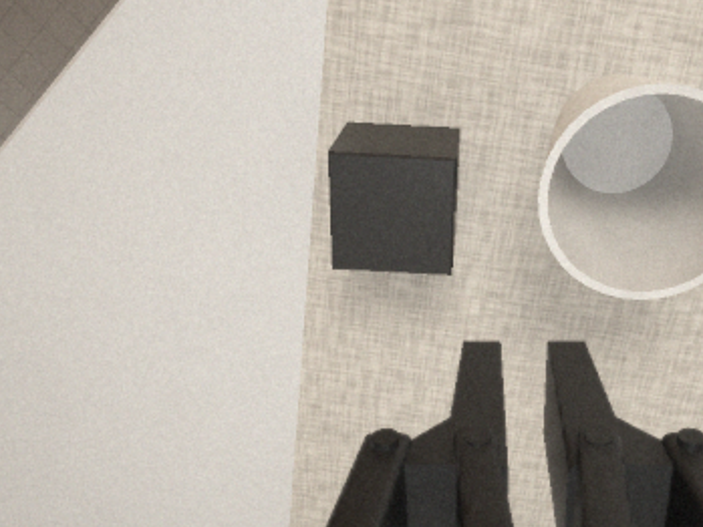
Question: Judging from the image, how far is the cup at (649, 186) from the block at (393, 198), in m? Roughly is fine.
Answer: Approximately 0.11 m.

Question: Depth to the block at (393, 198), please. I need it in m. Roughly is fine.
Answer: That's 0.29 m.

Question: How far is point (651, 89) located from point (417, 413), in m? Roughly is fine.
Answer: I get 0.21 m.

